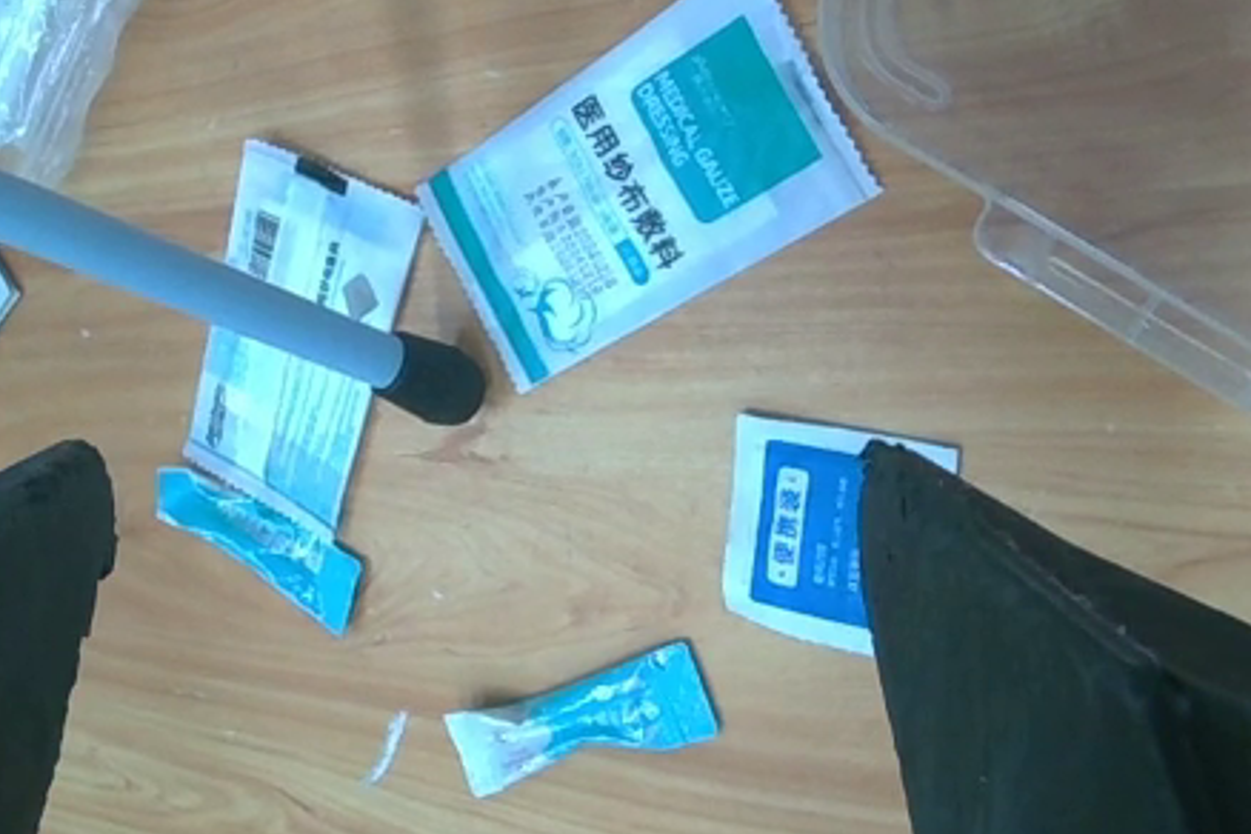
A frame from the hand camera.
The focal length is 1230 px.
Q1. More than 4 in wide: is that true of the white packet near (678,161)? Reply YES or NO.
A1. NO

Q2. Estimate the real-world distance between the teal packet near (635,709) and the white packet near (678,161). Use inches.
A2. About 5.3 in.

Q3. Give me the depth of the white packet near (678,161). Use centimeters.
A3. It's about 27.8 cm away.

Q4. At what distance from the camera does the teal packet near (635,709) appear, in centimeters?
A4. Around 30.4 cm.

